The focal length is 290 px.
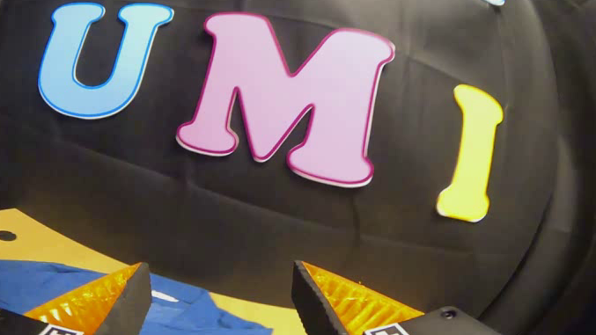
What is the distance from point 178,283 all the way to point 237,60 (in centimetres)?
49.1

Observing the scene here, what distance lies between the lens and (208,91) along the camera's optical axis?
1.479 ft

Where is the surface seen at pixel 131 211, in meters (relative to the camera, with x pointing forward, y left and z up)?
(0.474, 0.318, -0.105)

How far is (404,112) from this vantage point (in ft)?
1.593

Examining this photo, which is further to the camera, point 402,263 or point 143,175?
point 402,263

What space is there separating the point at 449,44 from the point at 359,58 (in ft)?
0.838

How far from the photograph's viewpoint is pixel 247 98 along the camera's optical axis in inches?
17.94

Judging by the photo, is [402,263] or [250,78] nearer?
[250,78]

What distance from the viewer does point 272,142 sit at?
46.6 cm

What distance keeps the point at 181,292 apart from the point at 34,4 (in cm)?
89.7

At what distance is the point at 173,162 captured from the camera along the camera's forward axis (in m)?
0.464

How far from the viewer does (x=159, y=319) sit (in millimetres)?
353

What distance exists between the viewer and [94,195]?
1.523 feet

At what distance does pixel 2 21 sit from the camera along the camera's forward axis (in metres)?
0.336

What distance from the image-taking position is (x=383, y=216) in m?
0.499

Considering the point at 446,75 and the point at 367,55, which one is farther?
the point at 446,75

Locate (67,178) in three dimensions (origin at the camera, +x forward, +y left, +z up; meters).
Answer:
(0.453, 0.486, -0.038)

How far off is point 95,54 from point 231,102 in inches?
12.73

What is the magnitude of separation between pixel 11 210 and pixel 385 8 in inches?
42.01

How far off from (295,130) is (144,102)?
0.281m

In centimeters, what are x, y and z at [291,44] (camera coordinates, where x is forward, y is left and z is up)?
(45.8, 0.0, 24.5)
